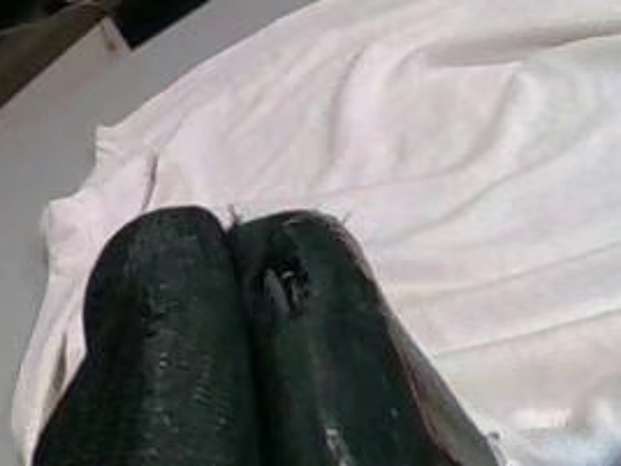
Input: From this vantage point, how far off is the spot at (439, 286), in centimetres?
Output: 34.2 cm
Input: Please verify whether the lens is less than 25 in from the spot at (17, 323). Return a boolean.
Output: True
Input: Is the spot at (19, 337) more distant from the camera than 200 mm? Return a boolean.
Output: True
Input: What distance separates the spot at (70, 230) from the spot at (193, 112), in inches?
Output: 4.7 in
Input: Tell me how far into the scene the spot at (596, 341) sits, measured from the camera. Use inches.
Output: 11.3 in
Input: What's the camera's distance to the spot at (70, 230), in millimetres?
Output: 496 mm
